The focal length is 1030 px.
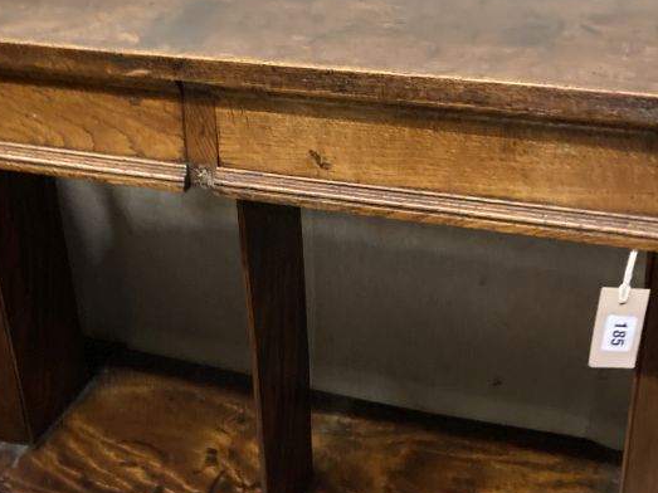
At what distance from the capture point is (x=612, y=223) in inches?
32.2

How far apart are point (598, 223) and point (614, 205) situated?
18 mm

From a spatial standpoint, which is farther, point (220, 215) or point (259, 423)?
point (220, 215)

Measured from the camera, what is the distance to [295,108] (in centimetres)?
86

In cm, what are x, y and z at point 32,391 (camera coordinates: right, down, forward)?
(-41, 20, 139)

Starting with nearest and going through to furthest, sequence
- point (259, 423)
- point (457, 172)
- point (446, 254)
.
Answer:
1. point (457, 172)
2. point (259, 423)
3. point (446, 254)

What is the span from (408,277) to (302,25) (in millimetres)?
588

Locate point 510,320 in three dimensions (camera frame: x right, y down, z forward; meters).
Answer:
(0.24, 0.10, 1.41)

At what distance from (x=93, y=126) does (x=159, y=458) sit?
0.61 m

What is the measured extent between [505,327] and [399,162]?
0.62m

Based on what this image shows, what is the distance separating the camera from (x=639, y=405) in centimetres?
104

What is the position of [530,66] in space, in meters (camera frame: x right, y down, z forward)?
(0.15, -0.14, 0.81)

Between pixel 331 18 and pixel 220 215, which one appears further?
pixel 220 215

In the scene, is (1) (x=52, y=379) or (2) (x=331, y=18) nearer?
(2) (x=331, y=18)

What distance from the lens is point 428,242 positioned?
140 cm

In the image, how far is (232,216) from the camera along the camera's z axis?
149 centimetres

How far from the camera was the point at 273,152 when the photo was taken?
88 cm

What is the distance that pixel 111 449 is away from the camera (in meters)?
1.41

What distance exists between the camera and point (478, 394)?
149 cm

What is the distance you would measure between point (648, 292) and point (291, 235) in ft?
1.33

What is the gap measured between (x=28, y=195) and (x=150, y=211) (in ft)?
0.78

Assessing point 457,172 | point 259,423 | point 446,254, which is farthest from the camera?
point 446,254

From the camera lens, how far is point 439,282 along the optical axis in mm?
1417
